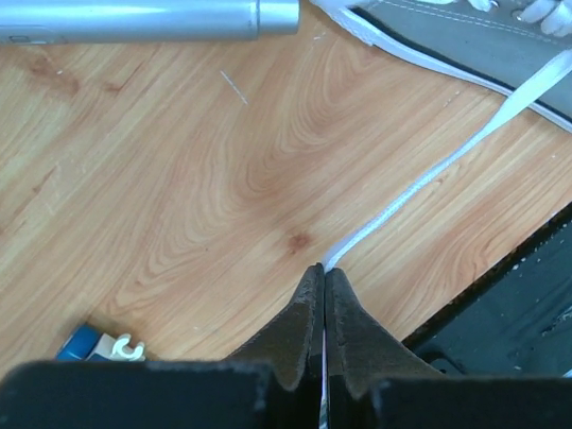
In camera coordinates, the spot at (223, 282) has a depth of 311 millimetres.
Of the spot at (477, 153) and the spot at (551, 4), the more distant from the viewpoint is the spot at (477, 153).
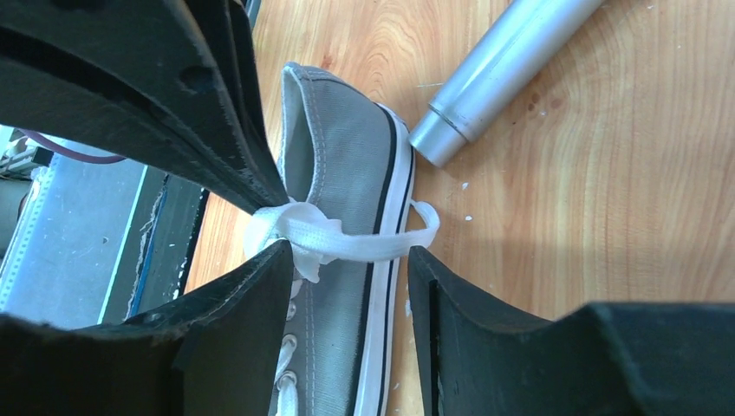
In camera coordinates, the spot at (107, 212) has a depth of 444 millimetres.
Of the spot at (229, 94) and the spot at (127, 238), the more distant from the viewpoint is the spot at (127, 238).
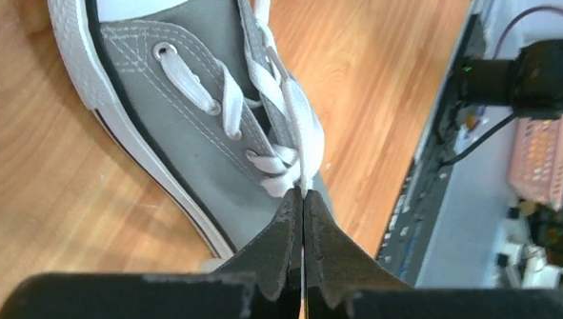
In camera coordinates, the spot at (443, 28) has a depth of 483 millimetres.
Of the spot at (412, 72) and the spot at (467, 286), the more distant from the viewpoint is the spot at (467, 286).
